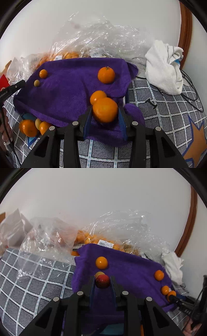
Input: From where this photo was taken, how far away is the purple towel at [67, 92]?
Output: 18.4 cm.
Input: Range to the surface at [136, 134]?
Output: 5.9 cm.
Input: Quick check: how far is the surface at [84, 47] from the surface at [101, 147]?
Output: 34.5 cm.
